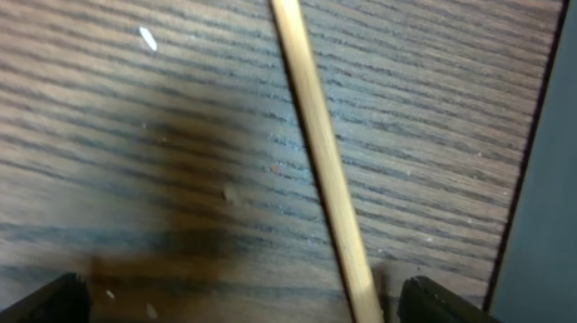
(1) Distance and direction, both horizontal and vertical, from the gripper's aim to the thin wooden stick at pixel 310,113?
Solution: right by 0.7 inches, up by 1.4 inches
(2) Question for the scene: gripper goes 0.5 inches ahead in its facing direction — is the thin wooden stick at pixel 310,113 still beyond it? Answer yes or no.
Solution: yes
